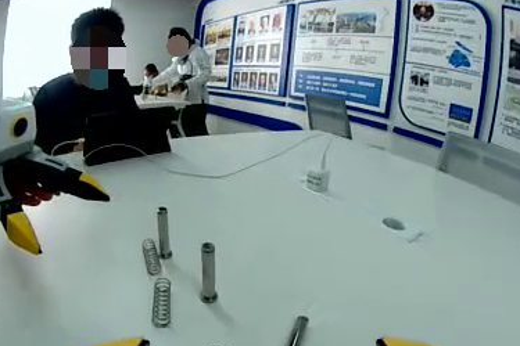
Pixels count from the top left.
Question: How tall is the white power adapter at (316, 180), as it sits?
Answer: 4.1 centimeters

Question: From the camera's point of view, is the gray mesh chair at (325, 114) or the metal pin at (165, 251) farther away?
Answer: the gray mesh chair

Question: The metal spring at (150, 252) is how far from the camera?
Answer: 30.3 centimeters

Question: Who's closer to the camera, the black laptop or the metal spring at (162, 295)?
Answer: the metal spring

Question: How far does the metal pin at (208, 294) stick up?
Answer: 5.5 centimeters

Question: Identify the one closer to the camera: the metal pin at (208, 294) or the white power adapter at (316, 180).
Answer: the metal pin

